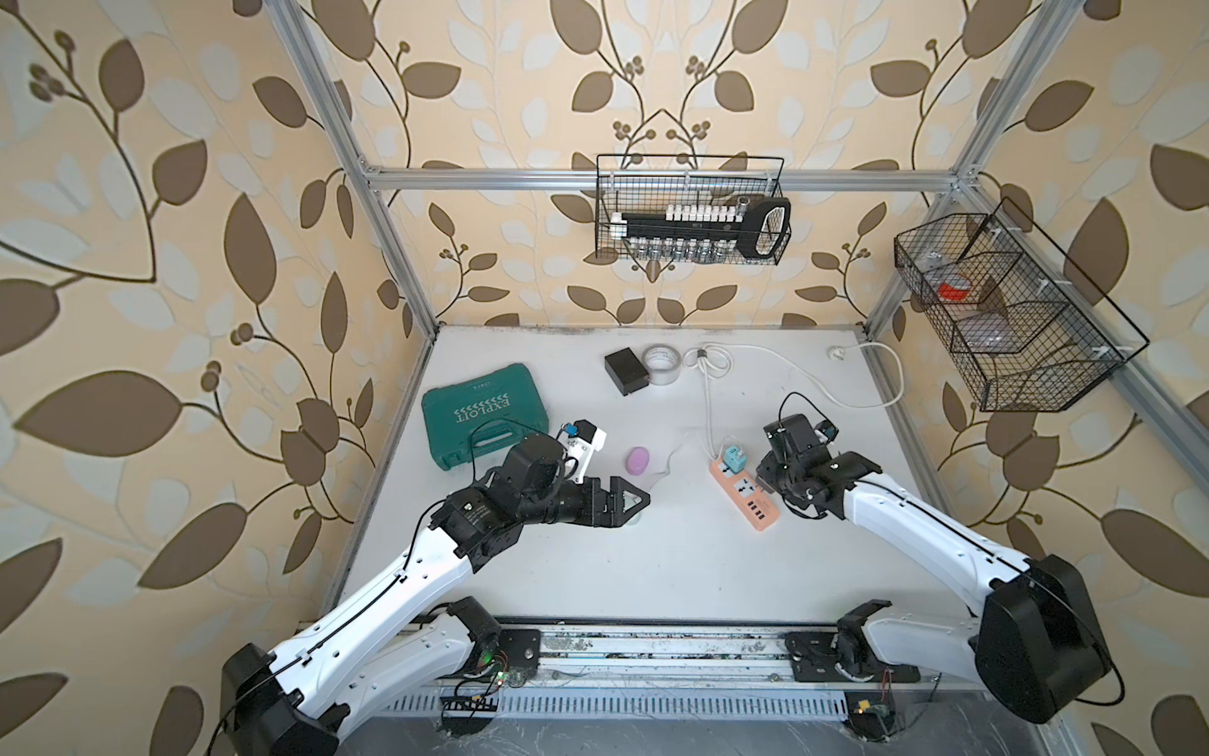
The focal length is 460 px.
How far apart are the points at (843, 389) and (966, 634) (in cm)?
66.7
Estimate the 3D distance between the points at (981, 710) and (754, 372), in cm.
70.6
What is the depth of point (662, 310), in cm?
122.3
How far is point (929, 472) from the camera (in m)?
1.015
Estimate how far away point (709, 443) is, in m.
1.000
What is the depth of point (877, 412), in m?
1.058
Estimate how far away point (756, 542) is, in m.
0.886
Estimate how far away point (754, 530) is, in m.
0.887
